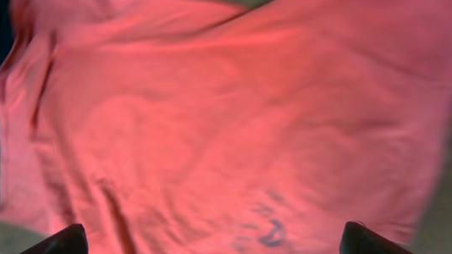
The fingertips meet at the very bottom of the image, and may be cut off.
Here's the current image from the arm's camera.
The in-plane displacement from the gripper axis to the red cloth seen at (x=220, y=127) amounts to 0.010 m to the right and 0.059 m down.
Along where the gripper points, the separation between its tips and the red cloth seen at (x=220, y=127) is 0.268 m.
